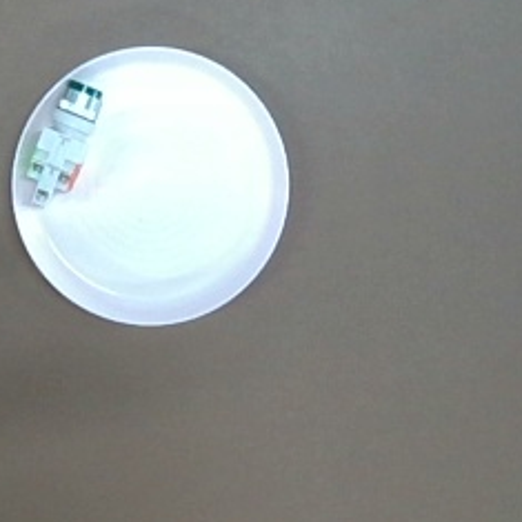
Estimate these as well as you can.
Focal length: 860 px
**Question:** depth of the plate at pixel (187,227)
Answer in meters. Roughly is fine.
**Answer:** about 0.59 meters

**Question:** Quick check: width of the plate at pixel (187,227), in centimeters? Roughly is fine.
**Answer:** about 18 centimeters

